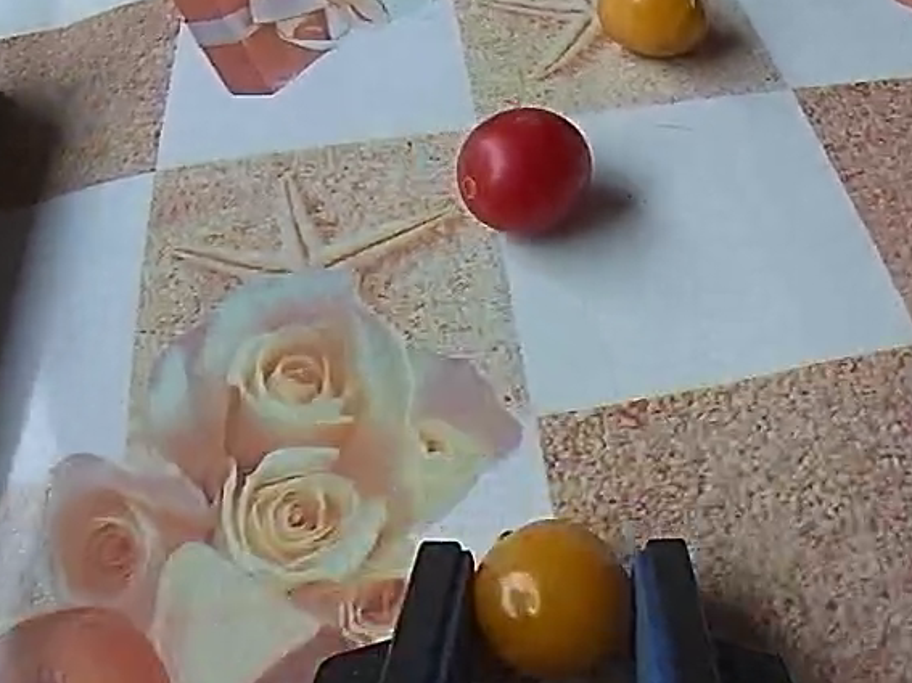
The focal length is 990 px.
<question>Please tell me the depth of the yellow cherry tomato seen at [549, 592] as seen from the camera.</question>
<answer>Seen from the camera, the yellow cherry tomato seen at [549, 592] lies at a depth of 112 mm.</answer>
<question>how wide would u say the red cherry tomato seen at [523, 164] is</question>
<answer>The red cherry tomato seen at [523, 164] measures 22 mm across.</answer>
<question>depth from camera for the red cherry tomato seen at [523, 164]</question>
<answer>The distance from the camera to the red cherry tomato seen at [523, 164] is 159 mm.</answer>
